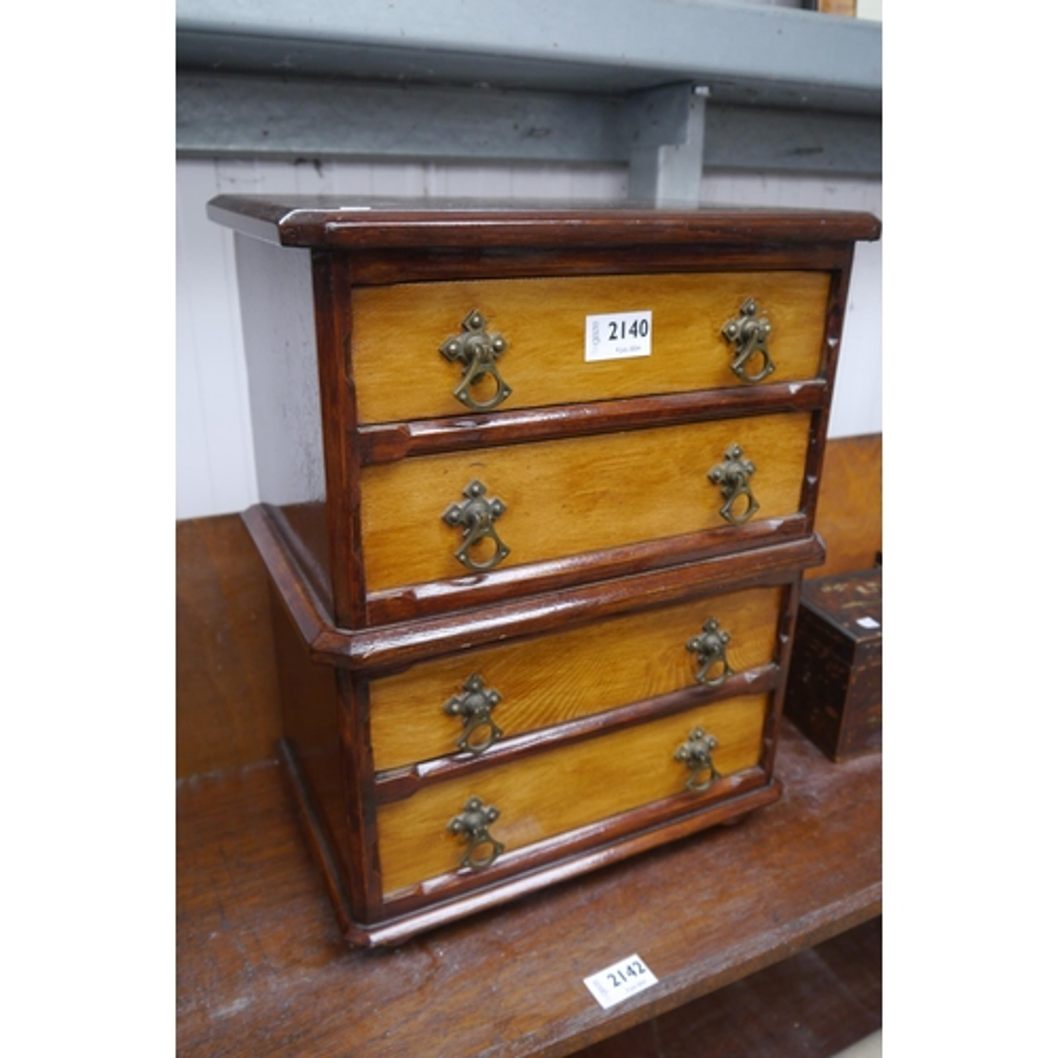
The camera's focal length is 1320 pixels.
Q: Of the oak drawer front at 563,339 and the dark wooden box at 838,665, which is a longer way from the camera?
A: dark wooden box
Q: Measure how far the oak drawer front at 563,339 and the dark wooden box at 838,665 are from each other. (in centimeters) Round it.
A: 43
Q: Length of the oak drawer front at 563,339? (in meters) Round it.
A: 0.28
